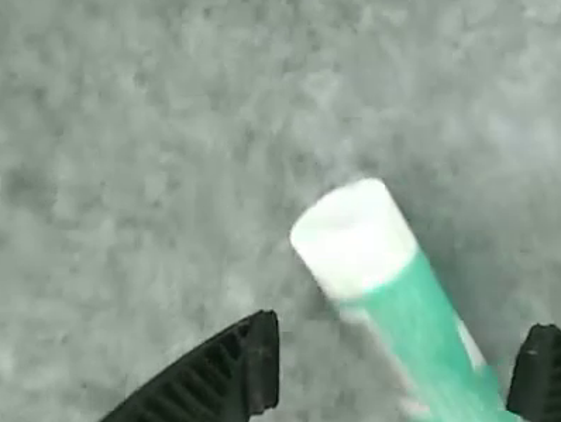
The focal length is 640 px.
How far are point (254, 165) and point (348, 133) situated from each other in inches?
0.82

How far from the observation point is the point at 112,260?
14.5cm

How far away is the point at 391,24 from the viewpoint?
0.12m

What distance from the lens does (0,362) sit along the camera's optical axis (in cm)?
15.6

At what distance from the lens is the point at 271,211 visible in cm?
13.7

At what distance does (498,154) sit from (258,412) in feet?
0.23

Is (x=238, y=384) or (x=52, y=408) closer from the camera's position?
(x=238, y=384)

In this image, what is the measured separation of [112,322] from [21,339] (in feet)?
0.07

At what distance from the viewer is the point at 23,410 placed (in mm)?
161

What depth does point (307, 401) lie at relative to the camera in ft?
0.51

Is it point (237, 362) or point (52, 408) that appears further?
point (52, 408)

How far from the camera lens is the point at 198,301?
146 millimetres

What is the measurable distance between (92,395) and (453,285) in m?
0.09

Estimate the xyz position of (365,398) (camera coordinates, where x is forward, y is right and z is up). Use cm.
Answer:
(15.4, 2.1, -4.5)

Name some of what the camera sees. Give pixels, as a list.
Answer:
- counter [76, 103]
- green marker [420, 330]

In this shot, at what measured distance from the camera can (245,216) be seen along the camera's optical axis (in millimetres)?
138

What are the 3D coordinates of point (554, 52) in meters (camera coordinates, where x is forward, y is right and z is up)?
(0.119, 0.052, 0.030)
